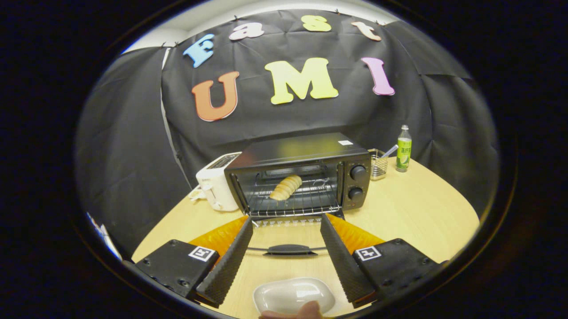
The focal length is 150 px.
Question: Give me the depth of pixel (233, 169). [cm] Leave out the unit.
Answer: 29.7

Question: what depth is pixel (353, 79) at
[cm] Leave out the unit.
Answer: 57.4

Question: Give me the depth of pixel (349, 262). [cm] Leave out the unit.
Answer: 6.2

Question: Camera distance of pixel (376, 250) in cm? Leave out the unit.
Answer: 6.1

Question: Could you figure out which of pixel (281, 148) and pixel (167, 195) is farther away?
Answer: pixel (167, 195)

